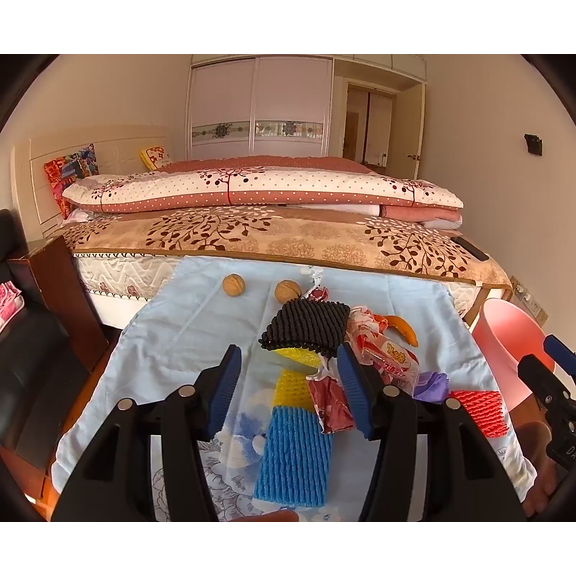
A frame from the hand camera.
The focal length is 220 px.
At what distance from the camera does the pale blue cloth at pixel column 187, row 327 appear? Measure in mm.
269
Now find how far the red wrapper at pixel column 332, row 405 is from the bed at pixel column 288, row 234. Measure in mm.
439
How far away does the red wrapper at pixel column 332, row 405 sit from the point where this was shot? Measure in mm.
157
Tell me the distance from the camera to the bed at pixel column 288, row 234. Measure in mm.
529
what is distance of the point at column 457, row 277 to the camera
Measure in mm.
478
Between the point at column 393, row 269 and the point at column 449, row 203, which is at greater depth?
point at column 449, row 203
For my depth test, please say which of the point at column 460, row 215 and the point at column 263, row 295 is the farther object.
point at column 460, row 215
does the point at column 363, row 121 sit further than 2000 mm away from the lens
yep
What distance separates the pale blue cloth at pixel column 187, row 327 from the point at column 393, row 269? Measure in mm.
451
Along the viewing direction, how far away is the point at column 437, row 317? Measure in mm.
312
